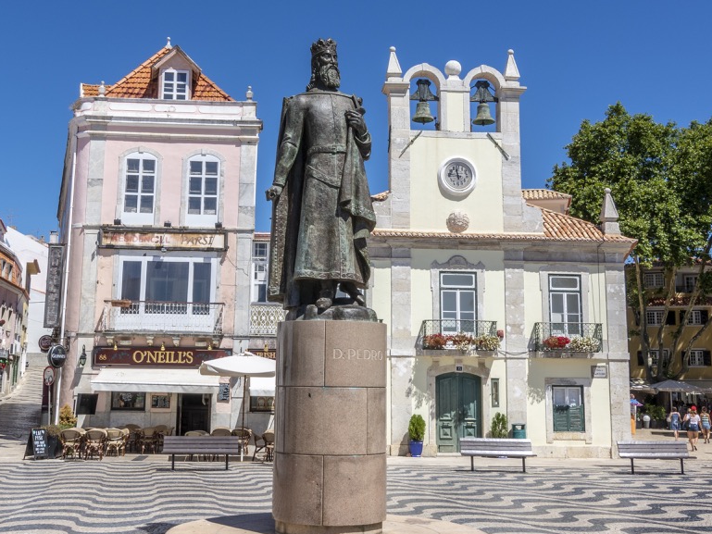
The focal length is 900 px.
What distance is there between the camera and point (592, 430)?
88.7 ft

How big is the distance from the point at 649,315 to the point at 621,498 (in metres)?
39.0

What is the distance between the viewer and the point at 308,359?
8.04 meters

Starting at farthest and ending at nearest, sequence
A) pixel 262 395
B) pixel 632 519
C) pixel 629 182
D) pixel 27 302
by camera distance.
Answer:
pixel 27 302 → pixel 629 182 → pixel 262 395 → pixel 632 519

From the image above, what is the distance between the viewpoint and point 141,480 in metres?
16.5

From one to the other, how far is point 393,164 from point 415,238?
2.48m

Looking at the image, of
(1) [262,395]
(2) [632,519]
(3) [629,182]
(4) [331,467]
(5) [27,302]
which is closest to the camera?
(4) [331,467]

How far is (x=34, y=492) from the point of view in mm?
14322

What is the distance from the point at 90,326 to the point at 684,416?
27.6 meters

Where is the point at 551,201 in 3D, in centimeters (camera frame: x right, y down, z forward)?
(736, -250, 3393)

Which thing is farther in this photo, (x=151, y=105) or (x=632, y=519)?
(x=151, y=105)

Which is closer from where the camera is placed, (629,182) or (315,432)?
(315,432)

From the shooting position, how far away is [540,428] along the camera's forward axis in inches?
1058

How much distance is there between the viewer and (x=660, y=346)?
141 feet

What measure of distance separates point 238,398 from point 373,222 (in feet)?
57.3

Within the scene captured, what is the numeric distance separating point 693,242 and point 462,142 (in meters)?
15.9

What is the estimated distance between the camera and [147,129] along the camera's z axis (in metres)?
26.4

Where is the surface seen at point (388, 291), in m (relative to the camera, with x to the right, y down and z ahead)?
(0.95, 0.69, 26.72)

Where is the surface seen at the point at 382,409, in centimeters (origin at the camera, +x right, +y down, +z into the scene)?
(24, 130, 835)

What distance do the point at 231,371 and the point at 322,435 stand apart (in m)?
13.4

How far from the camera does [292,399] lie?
8031 millimetres

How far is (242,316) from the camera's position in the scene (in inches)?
1026

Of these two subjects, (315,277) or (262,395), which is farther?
(262,395)
